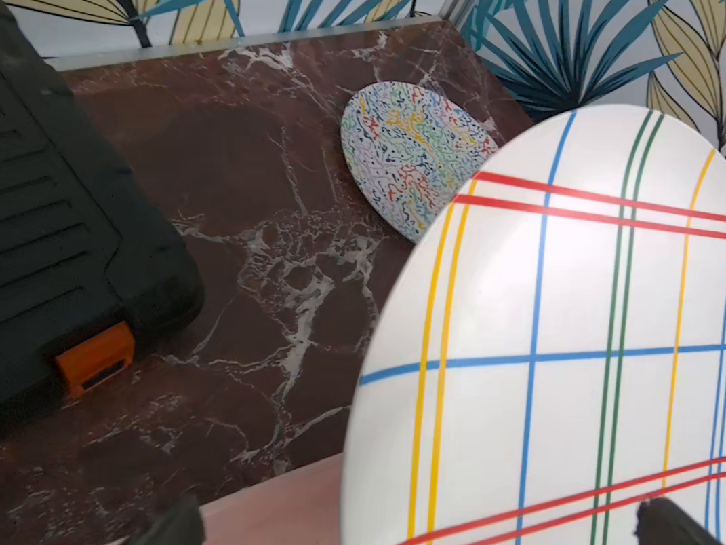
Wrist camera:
Operator: From the viewpoint of this shot, is the spot at (74, 448) under 16 cm away?
Robot: No
Operator: Which has more distance from the camera: the spot at (189, 503) or the spot at (130, 349)?
Robot: spot at (130, 349)
Operator: Work out how far the spot at (259, 191) is from the camera's viewpoint. In cm, please. A rough figure will do. Digits only.
Robot: 44
Operator: Estimate the depth separation of the spot at (142, 144) relative to the spot at (90, 455). In cm, please. A rough figure will do. Digits only.
Robot: 11
